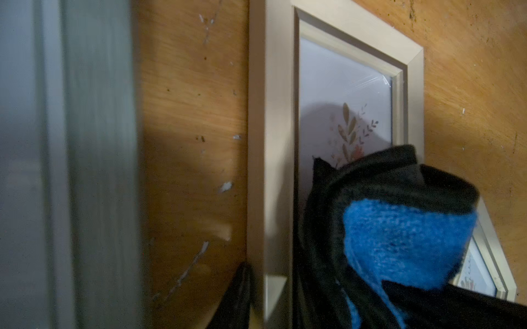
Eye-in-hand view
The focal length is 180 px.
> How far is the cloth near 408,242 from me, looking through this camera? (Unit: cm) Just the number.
7.8
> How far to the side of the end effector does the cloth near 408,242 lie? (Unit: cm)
right: 6.0
